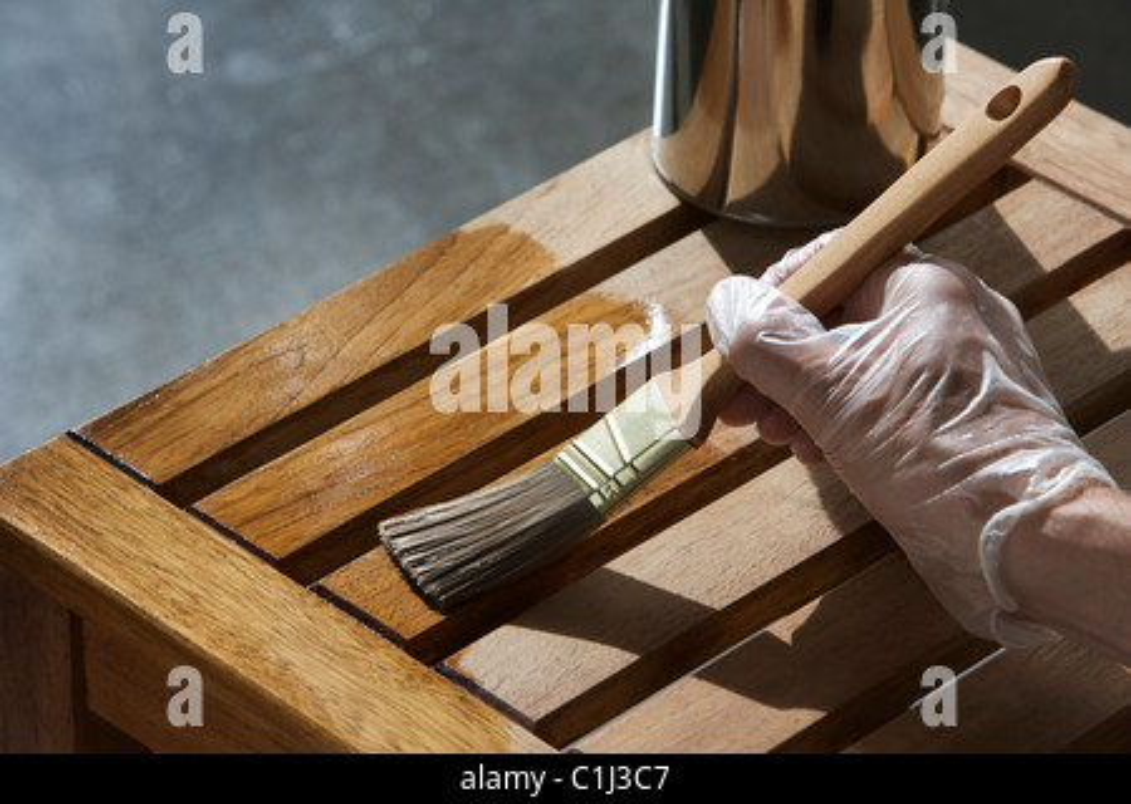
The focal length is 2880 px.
The estimated length of the brush bristles at column 488, row 533 is 55 mm.
Taking its longest dimension, the paintbrush at column 672, row 420 measures about 229 mm.
From the wooden slat at column 390, row 325 to the brush bristles at column 488, row 533 it is 110 mm.
Between the white latex glove at column 911, row 415 and the wooden brush handle at column 911, row 204, the distance is 61 mm.
The wooden slat at column 390, row 325 has a depth from the camera of 877 mm.
